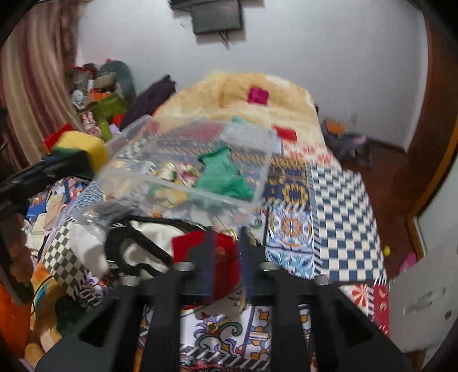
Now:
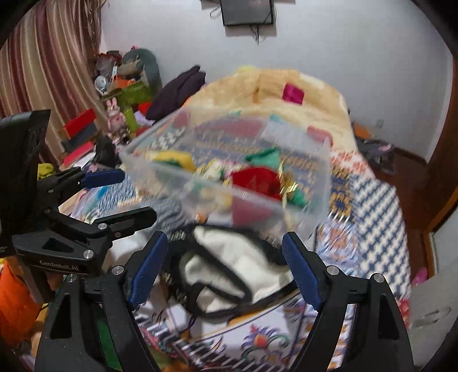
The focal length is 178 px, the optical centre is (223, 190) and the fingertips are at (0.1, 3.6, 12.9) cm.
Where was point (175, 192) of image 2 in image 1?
[136, 194]
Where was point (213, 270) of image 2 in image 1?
[149, 255]
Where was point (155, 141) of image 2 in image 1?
[123, 150]
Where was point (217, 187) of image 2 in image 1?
[168, 186]
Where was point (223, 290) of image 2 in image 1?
[161, 272]
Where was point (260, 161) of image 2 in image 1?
[210, 160]
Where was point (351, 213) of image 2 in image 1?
[308, 202]
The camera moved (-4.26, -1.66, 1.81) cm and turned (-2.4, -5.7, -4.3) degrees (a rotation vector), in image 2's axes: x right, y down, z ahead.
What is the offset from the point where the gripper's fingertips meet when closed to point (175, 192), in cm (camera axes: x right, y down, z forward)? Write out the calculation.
Match in image 1: (136, 194)
Lens distortion: too large to triangulate
Depth ≈ 21.3 cm
Right of the camera ≈ -5.9 cm
Down from the camera ≈ 0.3 cm
Offset = (right, down, depth) - fingertips = (-5.9, 0.3, 21.3) - (0.1, 3.6, 12.9) = (-6.0, -3.3, 8.4) cm
Would closing now pinch that exact spot? no
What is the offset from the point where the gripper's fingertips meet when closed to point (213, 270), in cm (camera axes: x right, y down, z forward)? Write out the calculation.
Match in image 1: (149, 255)
Lens distortion: too large to triangulate
Depth ≈ 14.1 cm
Right of the camera ≈ -0.9 cm
Down from the camera ≈ 6.9 cm
Offset = (right, down, depth) - fingertips = (-0.9, 6.9, 14.1) - (0.1, 3.6, 12.9) = (-1.0, 3.3, 1.2) cm
Would closing now pinch that exact spot? no
